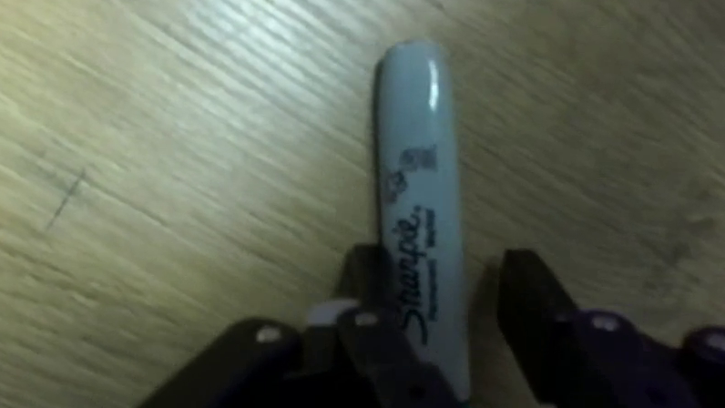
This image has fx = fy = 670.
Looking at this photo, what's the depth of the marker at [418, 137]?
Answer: 161 millimetres
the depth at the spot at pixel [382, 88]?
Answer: 166 millimetres
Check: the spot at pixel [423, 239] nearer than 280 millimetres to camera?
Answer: yes
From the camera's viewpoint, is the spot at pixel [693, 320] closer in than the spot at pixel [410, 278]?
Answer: no
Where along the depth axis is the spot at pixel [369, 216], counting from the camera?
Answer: 175 millimetres
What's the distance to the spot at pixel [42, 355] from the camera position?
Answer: 160 millimetres
